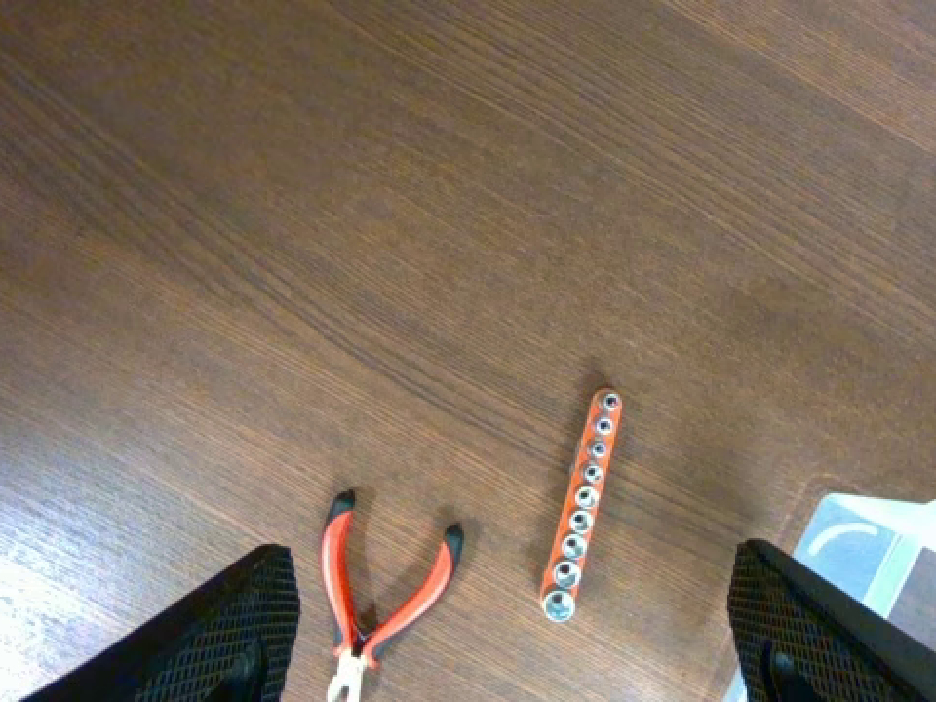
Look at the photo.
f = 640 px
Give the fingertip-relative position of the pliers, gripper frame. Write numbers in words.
left eighty-two millimetres, down two hundred six millimetres, forward one hundred fifty-four millimetres
